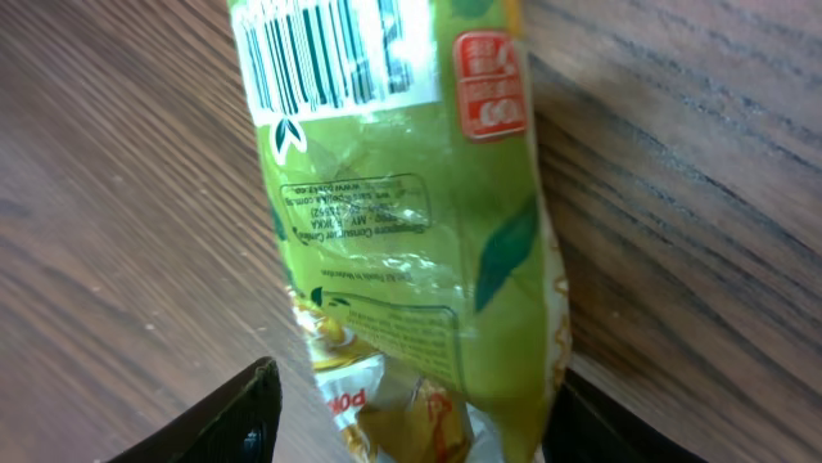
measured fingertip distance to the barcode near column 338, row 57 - 69mm
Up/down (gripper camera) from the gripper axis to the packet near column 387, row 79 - Up
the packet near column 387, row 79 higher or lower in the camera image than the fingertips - Higher
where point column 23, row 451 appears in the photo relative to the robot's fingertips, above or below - Below
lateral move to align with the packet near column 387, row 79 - 3mm to the left
